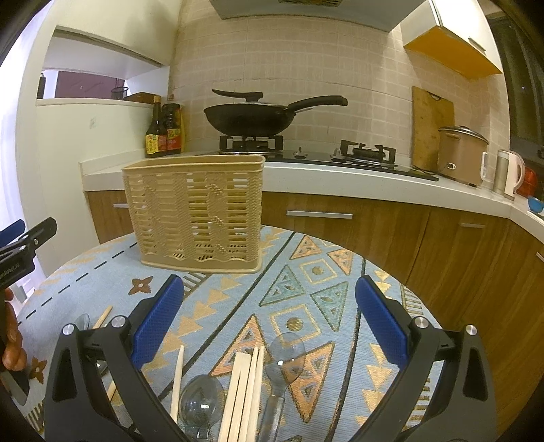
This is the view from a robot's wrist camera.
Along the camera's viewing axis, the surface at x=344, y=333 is 184 mm out.
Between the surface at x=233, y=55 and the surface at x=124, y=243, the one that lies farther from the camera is the surface at x=233, y=55.
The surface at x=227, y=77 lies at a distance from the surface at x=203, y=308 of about 1033 mm.
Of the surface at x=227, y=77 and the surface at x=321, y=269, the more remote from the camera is the surface at x=227, y=77.
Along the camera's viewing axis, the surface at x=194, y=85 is 860 mm out.
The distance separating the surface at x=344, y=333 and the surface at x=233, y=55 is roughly 1152 mm.
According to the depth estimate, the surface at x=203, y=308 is 213 mm from the camera.
